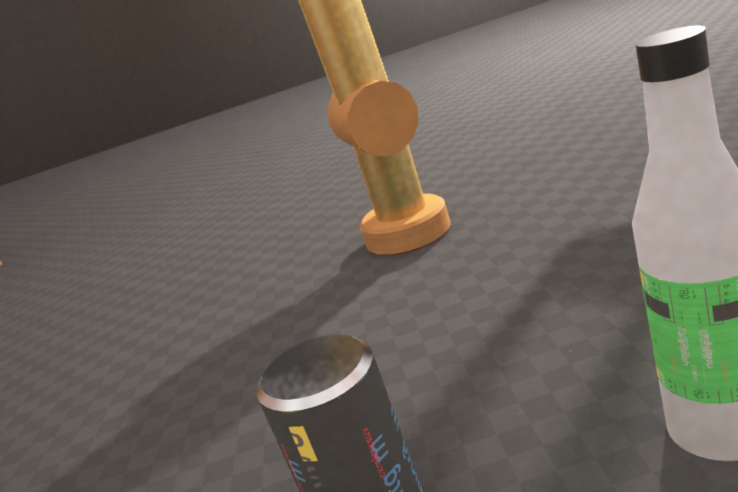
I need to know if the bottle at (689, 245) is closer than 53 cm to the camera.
Yes

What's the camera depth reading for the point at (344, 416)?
33.0 cm

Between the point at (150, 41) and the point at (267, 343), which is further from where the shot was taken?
The point at (150, 41)

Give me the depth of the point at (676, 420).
37.7 cm

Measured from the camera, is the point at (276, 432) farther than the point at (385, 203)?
No

